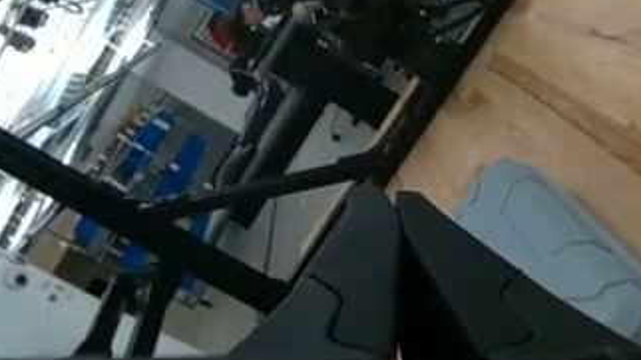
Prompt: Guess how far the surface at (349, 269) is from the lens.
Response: 3.0 in.

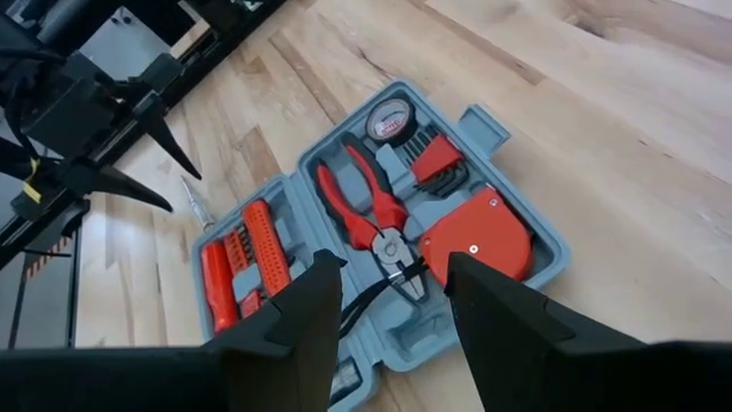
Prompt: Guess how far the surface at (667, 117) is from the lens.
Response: 8.8 in.

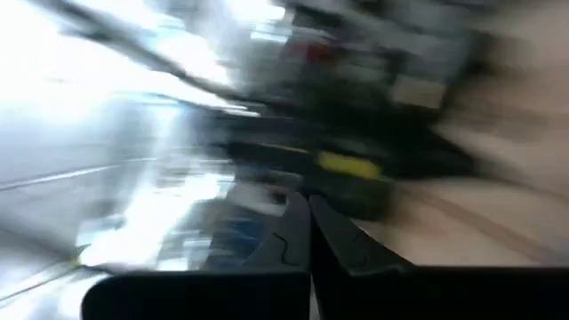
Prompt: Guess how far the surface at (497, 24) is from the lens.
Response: 18.1 in.

